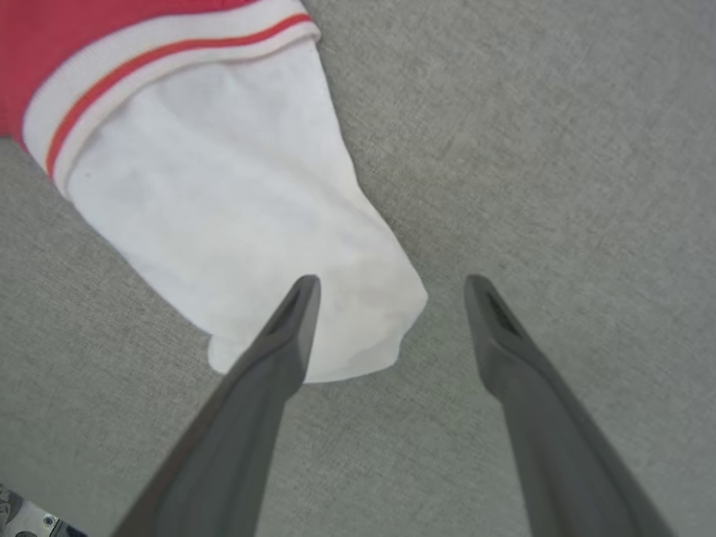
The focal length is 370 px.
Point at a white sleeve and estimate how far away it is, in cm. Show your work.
Pixel: (215, 189)
Endpoints: (146, 280), (357, 185)
Size in the image = √((357 - 146)² + (280 - 185)²) = 231 px
Physical size ≈ 8.9 cm
Distance = focal length · physical size / size in the image = 370 · 8.9 / 231 = 14.3 cm
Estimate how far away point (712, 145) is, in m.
0.156
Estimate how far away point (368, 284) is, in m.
0.137
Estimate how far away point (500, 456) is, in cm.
16.2
